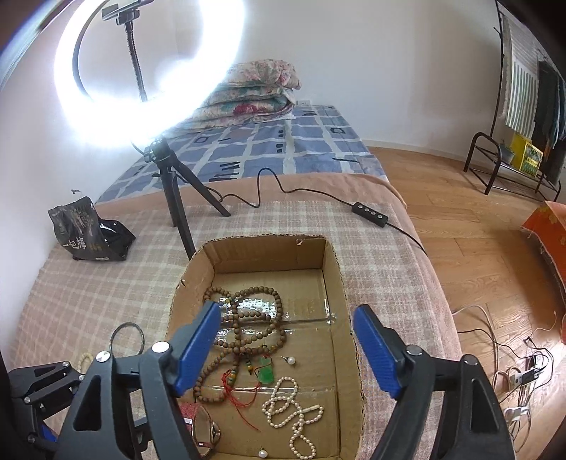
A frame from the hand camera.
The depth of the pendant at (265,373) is 0.205 metres.
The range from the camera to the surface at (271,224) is 0.377 metres.
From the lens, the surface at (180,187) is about 0.538 metres away.
